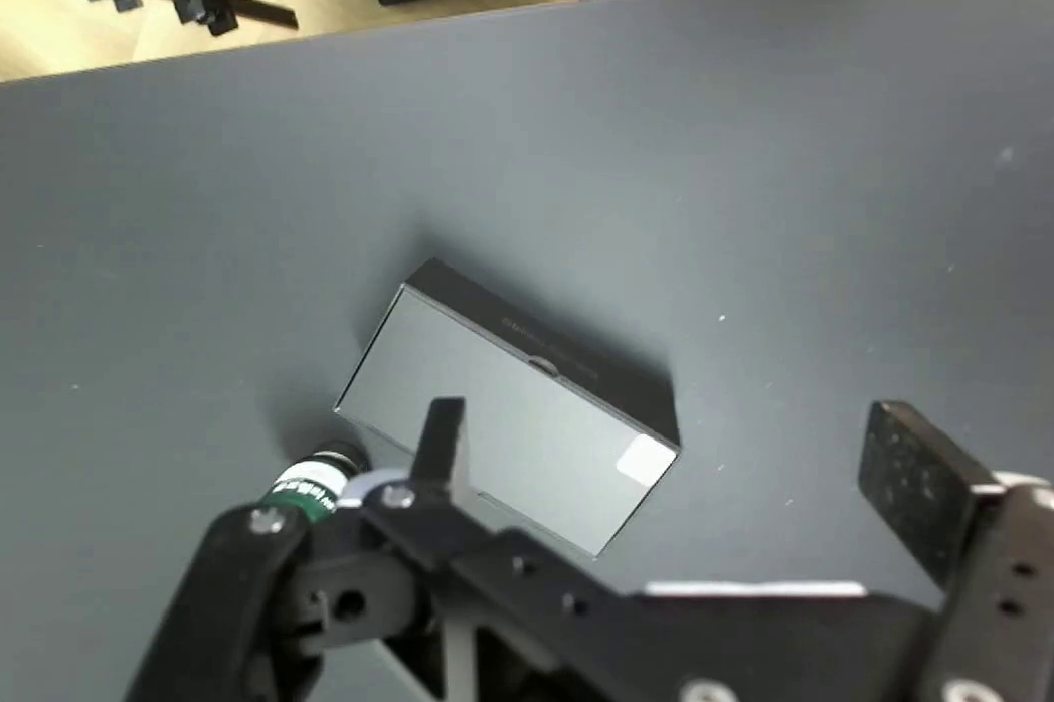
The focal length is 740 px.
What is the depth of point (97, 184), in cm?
52.7
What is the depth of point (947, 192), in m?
0.464
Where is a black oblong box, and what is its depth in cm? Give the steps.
Location: (499, 400)
Endpoints: (379, 324), (656, 484)
Span in pixels = √((656 − 379)² + (484 − 324)²) = 320 px
Actual span ≈ 19.9 cm
Depth = focal length × actual span / span in pixels = 740 × 19.9 / 320 = 46.0 cm
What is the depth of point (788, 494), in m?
0.542
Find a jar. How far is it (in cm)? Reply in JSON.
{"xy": [304, 486], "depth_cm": 49.9}
